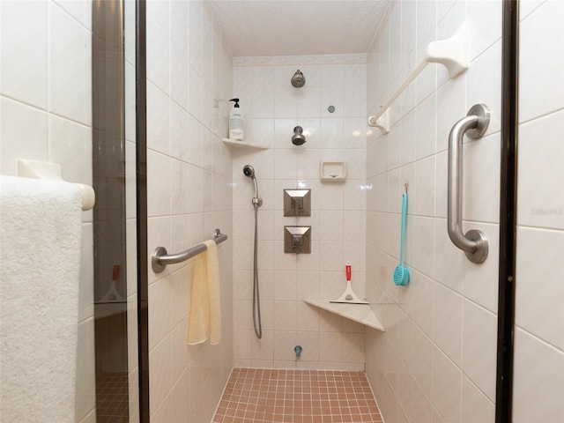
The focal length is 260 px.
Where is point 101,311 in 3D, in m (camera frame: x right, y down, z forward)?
(-0.39, 0.22, 0.57)

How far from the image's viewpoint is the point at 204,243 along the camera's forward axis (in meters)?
1.12

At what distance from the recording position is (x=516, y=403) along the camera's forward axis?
56 centimetres

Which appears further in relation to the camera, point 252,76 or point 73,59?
point 252,76

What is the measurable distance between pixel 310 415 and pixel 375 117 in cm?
161

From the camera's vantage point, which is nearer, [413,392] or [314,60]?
[413,392]

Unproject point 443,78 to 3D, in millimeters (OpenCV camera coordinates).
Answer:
(513, -421, 831)

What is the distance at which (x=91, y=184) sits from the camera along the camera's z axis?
0.54 m

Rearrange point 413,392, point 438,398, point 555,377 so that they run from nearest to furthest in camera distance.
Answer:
point 555,377
point 438,398
point 413,392

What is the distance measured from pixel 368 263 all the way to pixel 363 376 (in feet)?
2.56

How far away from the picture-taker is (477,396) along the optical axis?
0.67m

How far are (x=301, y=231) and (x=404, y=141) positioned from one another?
940 mm

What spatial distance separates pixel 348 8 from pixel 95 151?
4.82 ft

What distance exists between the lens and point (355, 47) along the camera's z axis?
1.75m

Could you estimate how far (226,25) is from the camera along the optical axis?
5.05ft

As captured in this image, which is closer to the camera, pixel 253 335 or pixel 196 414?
pixel 196 414

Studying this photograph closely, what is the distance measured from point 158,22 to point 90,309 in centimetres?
90

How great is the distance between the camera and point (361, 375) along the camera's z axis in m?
1.81

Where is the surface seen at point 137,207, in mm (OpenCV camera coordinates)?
(-394, -11, 715)

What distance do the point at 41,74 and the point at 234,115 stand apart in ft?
4.34

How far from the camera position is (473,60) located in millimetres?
686

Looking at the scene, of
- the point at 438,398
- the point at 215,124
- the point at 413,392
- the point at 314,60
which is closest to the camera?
the point at 438,398

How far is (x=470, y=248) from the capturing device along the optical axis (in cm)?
65
